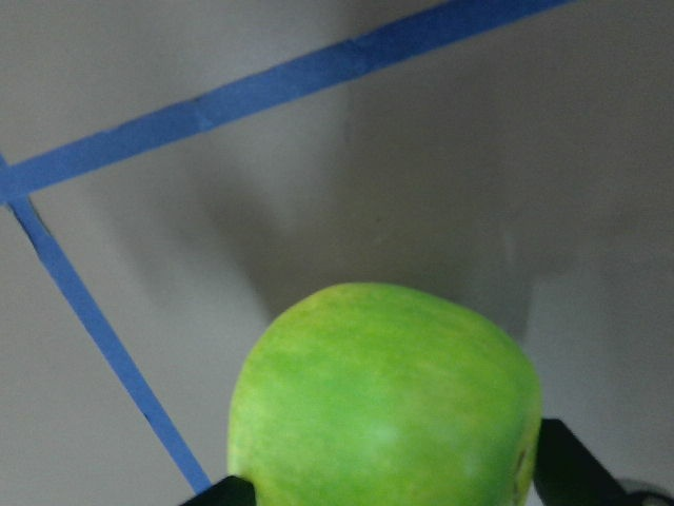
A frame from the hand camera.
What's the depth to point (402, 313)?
135 millimetres.
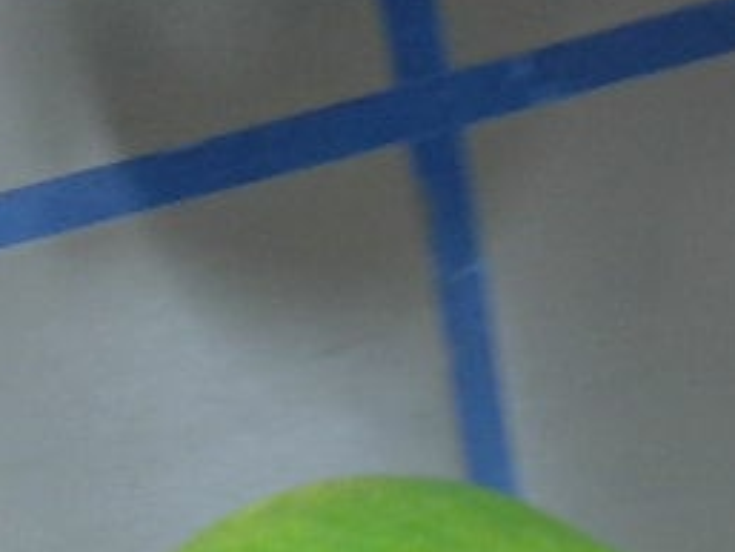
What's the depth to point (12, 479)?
259 millimetres.
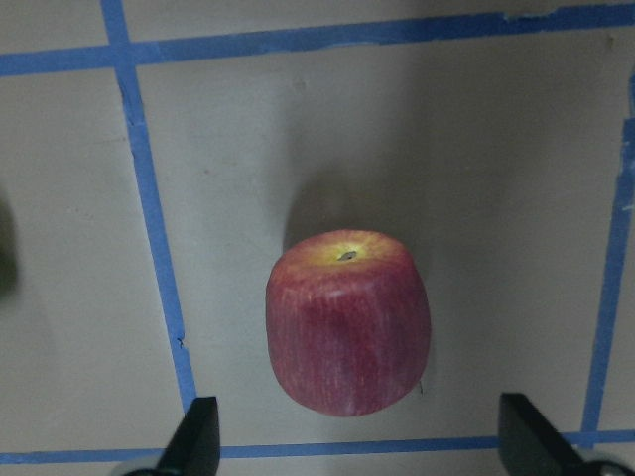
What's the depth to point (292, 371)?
194 millimetres.
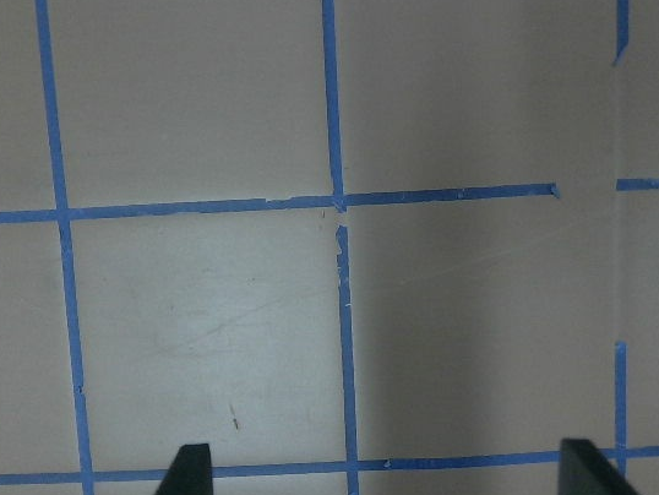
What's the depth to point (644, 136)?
474 millimetres.
